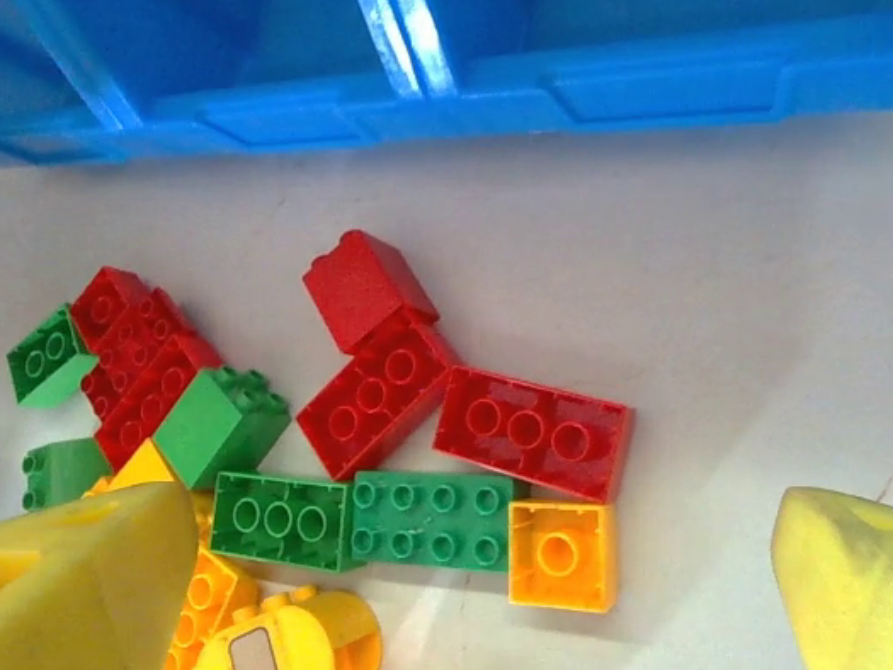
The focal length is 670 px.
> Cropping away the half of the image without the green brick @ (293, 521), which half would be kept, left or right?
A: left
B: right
A: left
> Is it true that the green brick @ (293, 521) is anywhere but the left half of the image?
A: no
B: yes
A: no
